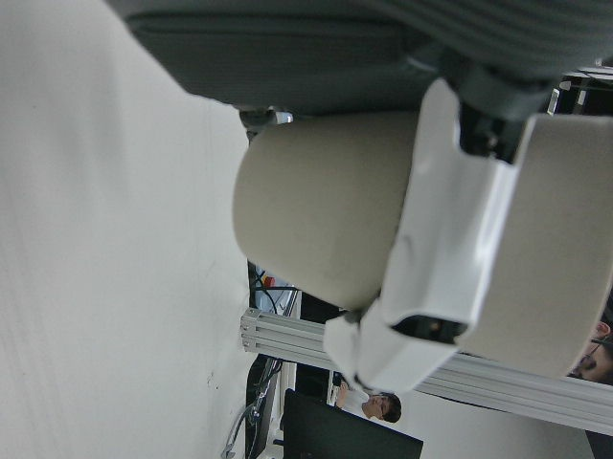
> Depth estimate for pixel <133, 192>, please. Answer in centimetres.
37.6 centimetres
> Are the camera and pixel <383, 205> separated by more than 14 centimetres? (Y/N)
N
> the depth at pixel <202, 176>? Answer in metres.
0.493 metres
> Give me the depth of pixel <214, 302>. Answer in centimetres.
57.9 centimetres
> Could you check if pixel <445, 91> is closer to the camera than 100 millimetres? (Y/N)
Y
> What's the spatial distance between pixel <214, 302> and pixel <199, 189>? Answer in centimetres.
16.6 centimetres
